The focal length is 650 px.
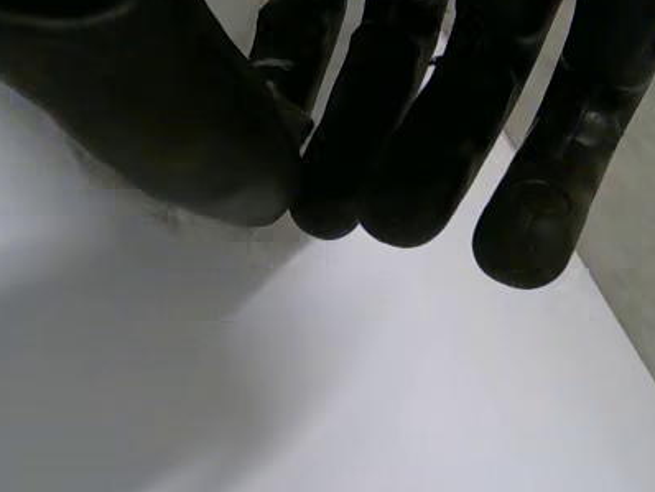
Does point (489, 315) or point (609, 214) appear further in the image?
point (609, 214)

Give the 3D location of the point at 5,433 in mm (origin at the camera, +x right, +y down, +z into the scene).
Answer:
(-84, 49, 165)

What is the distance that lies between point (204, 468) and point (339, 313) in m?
0.110

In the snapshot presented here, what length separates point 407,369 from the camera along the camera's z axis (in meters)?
0.306

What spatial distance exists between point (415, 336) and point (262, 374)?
0.359ft

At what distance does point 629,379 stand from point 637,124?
0.213m

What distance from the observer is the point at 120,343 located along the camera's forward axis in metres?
0.205

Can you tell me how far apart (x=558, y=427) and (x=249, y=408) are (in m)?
0.236

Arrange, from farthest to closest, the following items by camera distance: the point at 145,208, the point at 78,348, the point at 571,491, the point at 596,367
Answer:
the point at 596,367
the point at 571,491
the point at 145,208
the point at 78,348

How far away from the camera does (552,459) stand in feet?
1.177

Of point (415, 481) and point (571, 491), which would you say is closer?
point (415, 481)

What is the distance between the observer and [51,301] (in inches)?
7.69

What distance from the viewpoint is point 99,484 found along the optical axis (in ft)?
0.573

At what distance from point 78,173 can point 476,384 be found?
0.225 meters

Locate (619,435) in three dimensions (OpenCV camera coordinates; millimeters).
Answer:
(206, 134, 449)

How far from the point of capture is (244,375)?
9.18 inches

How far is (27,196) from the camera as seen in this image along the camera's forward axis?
20.9 centimetres

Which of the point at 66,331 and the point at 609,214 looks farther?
the point at 609,214

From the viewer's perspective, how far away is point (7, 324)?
18.2 cm

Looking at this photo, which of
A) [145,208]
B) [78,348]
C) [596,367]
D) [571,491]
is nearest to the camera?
[78,348]

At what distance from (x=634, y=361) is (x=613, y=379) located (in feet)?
0.259

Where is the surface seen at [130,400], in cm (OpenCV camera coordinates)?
(-6.0, 4.8, 19.6)

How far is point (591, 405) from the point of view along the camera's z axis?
44.1 cm
